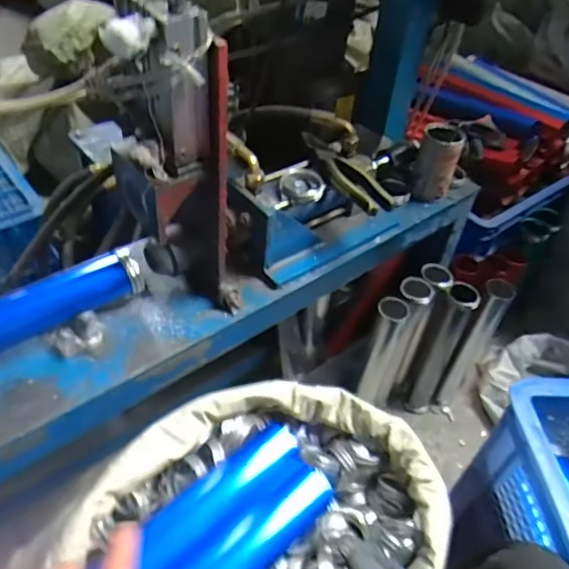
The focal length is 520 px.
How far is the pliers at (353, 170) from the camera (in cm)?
72.7
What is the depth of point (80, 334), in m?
0.56
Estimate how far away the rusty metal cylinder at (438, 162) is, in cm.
81.9
